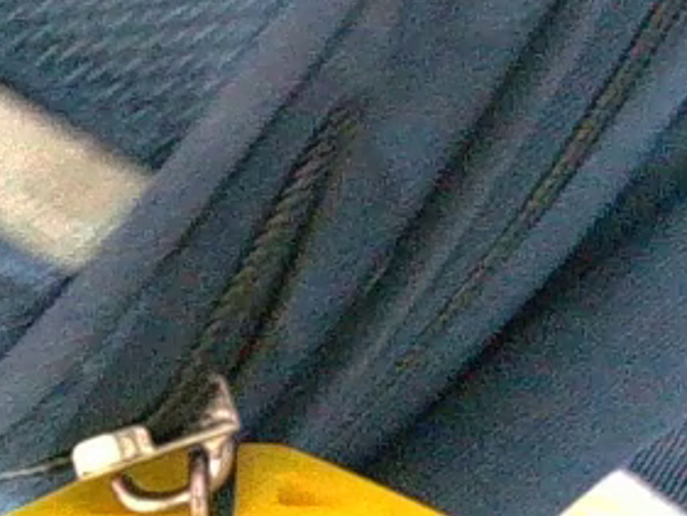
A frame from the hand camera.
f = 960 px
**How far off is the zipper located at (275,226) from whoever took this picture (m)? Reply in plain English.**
The camera is separated from the zipper located at (275,226) by 0.082 m.

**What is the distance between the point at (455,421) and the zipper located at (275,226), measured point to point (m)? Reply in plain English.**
Between the point at (455,421) and the zipper located at (275,226), the distance is 0.049 m.

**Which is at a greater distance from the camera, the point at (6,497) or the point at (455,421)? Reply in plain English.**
Of the point at (6,497) and the point at (455,421), the more distant from the viewpoint is the point at (455,421).

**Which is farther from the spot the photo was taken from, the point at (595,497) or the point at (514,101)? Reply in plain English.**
Ranking the point at (595,497) and the point at (514,101) by depth, the farther comes out as the point at (595,497).

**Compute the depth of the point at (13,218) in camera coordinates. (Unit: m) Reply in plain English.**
The camera's distance to the point at (13,218) comes out to 0.074 m.

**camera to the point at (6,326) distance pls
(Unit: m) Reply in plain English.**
The point at (6,326) sits 0.075 m from the camera.

